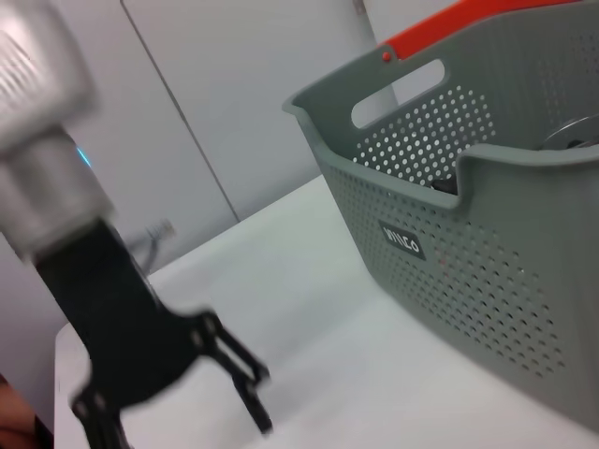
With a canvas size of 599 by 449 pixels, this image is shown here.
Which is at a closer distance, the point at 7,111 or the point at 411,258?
the point at 7,111

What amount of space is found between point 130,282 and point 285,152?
55.4 cm

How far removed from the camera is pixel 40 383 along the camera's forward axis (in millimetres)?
818

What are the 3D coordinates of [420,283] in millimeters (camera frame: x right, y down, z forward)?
(86, 43, 422)

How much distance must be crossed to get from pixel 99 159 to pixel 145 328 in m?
0.478

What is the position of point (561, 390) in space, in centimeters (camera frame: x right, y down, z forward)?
(14.9, 9.6, 33.5)

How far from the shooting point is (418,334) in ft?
1.539

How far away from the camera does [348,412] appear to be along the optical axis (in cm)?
42.8

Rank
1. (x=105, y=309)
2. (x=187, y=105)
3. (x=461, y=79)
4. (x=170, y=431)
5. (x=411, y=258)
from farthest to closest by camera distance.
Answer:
1. (x=187, y=105)
2. (x=461, y=79)
3. (x=170, y=431)
4. (x=411, y=258)
5. (x=105, y=309)

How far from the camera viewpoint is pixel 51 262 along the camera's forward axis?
342 millimetres

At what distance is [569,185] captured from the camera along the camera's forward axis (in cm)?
23.5

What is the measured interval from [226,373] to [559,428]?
0.970 feet

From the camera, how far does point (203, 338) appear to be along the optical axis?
0.367 m

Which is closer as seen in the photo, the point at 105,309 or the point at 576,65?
the point at 105,309

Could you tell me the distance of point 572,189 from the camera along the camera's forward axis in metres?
0.236

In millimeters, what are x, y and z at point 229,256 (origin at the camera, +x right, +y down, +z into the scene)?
(-101, 41, 754)

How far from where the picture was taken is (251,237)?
779mm

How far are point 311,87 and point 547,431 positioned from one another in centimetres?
34.1

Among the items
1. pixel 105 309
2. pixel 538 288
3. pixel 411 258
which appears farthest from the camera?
pixel 411 258

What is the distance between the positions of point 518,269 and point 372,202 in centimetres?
14.1

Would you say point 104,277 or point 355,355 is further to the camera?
point 355,355

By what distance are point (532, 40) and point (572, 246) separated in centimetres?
35.2

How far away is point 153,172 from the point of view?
80.6cm
